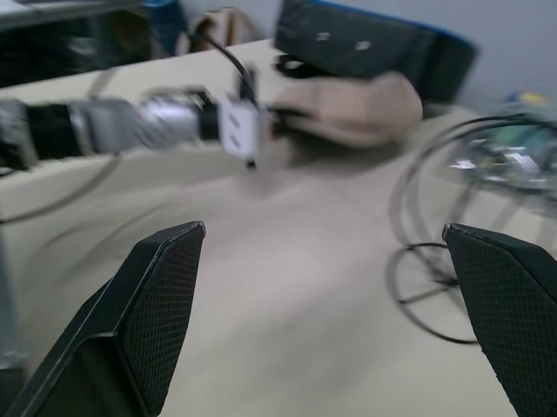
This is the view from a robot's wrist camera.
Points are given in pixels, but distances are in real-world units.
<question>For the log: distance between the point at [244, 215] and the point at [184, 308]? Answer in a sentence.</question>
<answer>The 3D distance between the point at [244, 215] and the point at [184, 308] comes to 13.7 inches.</answer>
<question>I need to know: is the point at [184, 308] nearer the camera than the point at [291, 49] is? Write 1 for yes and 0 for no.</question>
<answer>1</answer>
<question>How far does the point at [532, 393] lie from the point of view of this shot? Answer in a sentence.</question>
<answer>The point at [532, 393] sits 2.6 inches from the camera.</answer>
